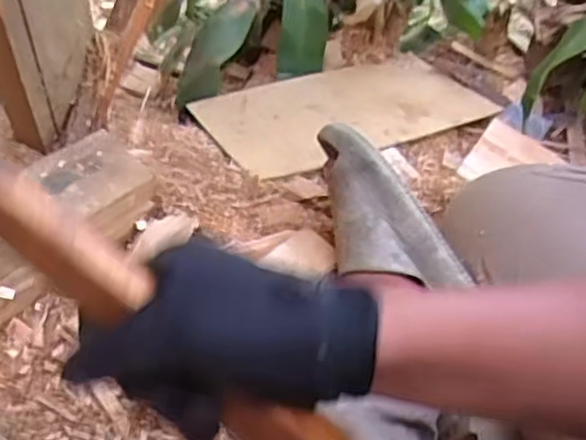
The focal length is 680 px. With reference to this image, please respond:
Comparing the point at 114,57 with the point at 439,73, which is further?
the point at 439,73

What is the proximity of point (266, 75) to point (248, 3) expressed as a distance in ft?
0.391

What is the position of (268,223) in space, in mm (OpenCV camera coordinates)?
(-28, 4, 767)

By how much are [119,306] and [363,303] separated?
121mm

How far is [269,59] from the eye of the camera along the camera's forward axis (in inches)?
44.93

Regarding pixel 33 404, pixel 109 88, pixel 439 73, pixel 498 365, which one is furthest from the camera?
pixel 439 73

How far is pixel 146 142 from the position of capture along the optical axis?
874 millimetres

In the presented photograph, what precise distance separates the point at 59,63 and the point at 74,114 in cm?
6.5

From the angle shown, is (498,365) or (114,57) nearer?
(498,365)

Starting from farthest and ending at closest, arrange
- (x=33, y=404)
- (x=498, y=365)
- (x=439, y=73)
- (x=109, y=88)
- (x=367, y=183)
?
(x=439, y=73)
(x=109, y=88)
(x=367, y=183)
(x=33, y=404)
(x=498, y=365)

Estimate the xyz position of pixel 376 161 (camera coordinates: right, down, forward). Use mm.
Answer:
(81, -57, 663)

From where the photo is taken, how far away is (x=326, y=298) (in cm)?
33.6

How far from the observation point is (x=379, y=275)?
0.644m

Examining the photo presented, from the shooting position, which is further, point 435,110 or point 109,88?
point 435,110

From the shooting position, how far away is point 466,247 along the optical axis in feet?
2.174

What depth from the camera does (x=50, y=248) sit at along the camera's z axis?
0.321 meters

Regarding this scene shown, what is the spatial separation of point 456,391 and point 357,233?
1.022 feet

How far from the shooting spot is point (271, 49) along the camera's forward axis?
3.827 feet

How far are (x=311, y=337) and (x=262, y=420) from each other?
0.061 meters

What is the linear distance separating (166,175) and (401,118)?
0.350 metres

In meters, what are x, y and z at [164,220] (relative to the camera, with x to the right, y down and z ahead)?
(-0.134, 0.000, 0.699)

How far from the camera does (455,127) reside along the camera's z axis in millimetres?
949

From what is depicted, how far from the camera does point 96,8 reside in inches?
64.44
